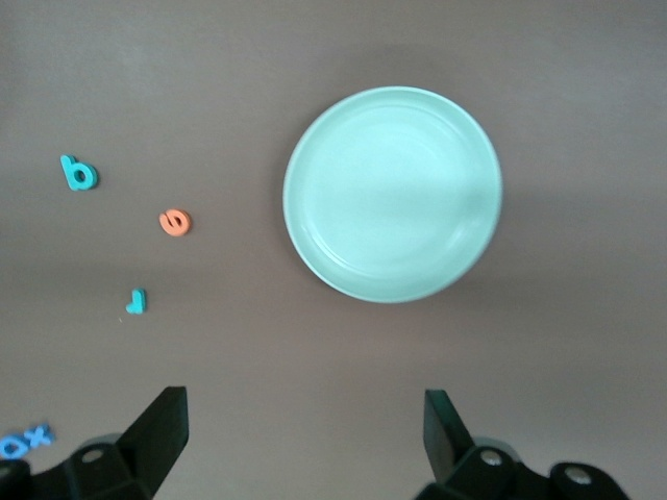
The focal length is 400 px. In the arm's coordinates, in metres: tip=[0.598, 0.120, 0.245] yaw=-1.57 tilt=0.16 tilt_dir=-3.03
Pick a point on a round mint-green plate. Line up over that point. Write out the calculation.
Round mint-green plate: pixel (392, 193)
Spot straight below the gripper: (318, 245)
Error right in the picture ~ 0.072 m
Error up in the picture ~ 0.050 m
Picture right, in the arm's axes = (cos(yaw), sin(yaw)) = (cos(-1.57), sin(-1.57)) = (0.001, -1.000)
Picture up, in the arm's axes = (-sin(yaw), cos(yaw)) = (1.000, 0.001)
Move = error right * picture right + error up * picture up = 0.072 * (0.001, -1.000) + 0.050 * (1.000, 0.001) = (0.050, -0.072) m
Goal = tip + move = (0.598, 0.120) + (0.050, -0.072) = (0.648, 0.048) m
Distance to move = sqrt(0.050**2 + (-0.072)**2) = 0.088 m
Lined up already (within 0.02 m)? 0.088 >= 0.02, so no
